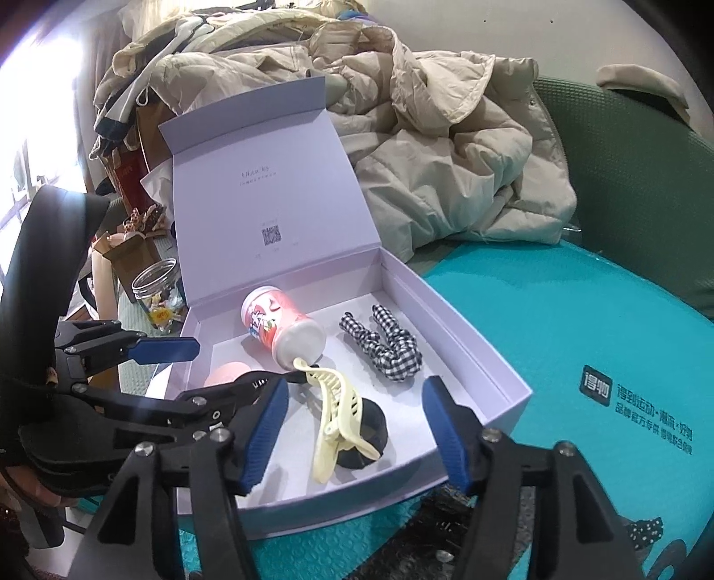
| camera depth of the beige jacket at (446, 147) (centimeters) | 32.1 |
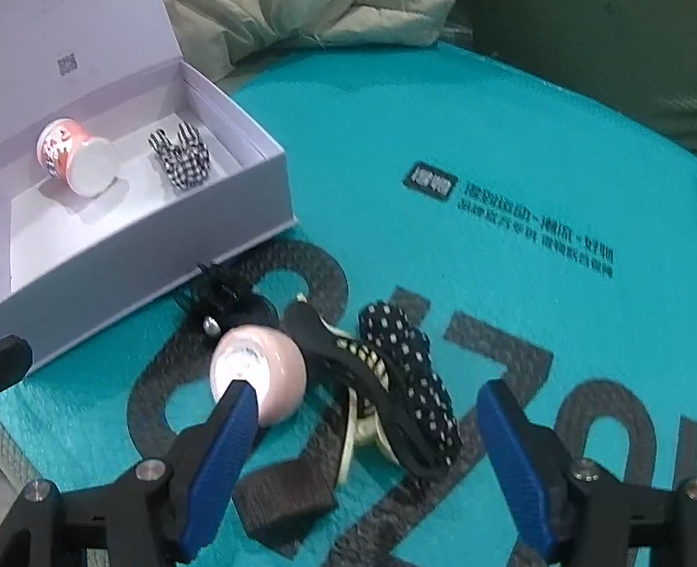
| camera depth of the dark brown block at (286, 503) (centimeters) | 15.5 |
